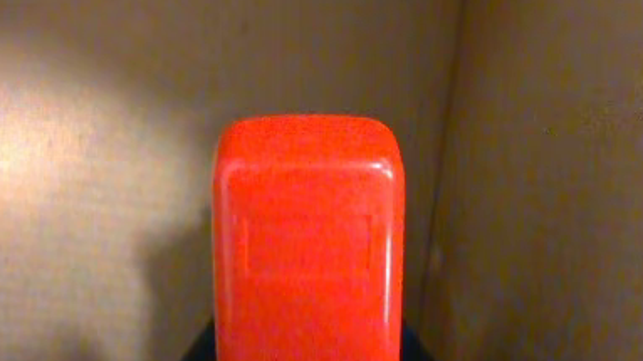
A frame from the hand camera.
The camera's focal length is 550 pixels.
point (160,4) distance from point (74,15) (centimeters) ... 2.2
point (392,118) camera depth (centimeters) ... 14.7
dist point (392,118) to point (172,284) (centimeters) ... 7.3
